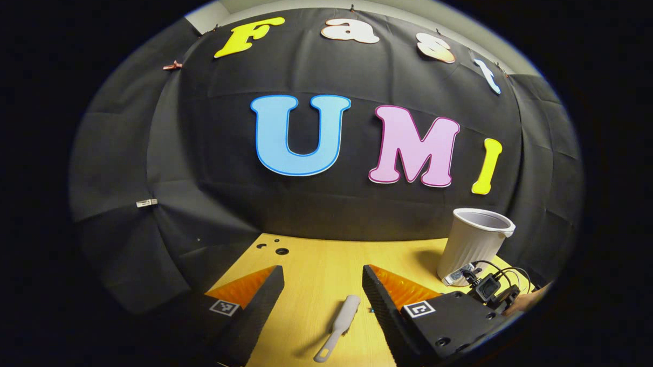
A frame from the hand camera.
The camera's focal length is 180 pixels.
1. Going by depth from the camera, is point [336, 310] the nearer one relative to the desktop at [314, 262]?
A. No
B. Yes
B
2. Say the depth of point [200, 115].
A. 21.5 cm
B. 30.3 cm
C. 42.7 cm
C
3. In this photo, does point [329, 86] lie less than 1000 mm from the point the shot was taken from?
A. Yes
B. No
A
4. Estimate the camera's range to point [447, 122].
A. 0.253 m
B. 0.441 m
B
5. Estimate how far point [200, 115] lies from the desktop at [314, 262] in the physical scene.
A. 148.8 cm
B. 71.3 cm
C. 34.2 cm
B
